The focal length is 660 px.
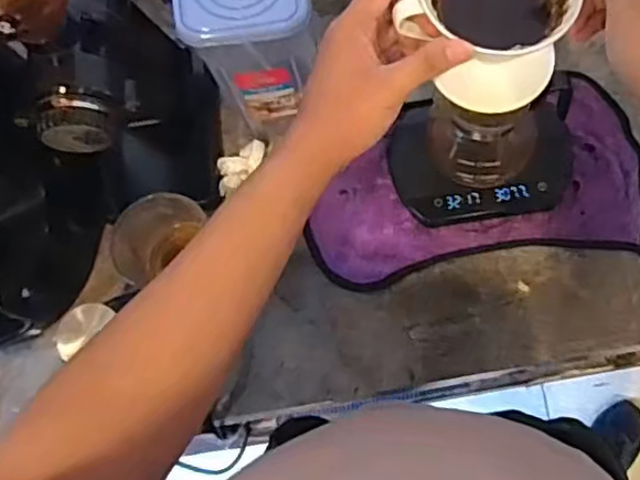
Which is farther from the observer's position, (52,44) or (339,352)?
(339,352)

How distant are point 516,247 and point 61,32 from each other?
425 millimetres

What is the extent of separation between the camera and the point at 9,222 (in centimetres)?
59.9

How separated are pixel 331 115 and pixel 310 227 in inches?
9.44

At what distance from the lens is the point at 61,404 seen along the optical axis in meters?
0.360

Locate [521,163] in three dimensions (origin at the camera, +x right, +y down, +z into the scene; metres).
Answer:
(0.195, -0.073, 0.613)

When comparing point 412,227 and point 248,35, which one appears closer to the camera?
point 248,35

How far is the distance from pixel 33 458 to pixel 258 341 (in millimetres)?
308

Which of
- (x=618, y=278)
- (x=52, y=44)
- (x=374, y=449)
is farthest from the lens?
(x=618, y=278)

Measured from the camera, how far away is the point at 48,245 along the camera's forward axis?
2.063 ft

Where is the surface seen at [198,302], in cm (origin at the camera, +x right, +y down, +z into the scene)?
(-6.8, 3.6, 40.5)

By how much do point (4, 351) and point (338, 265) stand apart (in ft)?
1.035

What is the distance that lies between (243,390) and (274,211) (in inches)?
10.05

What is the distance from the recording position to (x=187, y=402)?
40.2 centimetres

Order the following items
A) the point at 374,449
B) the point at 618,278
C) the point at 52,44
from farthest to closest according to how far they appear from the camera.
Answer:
the point at 618,278, the point at 52,44, the point at 374,449

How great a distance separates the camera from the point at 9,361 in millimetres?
670

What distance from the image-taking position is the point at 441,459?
1.217 ft

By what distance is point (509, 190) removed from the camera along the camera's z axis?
617 millimetres

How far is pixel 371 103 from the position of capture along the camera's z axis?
43.7cm

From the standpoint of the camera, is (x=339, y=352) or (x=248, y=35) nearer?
(x=248, y=35)

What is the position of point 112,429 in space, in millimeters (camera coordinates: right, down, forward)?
(-104, 98, 370)

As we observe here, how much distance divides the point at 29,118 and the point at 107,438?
11.00 inches

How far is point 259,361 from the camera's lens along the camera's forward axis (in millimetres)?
635
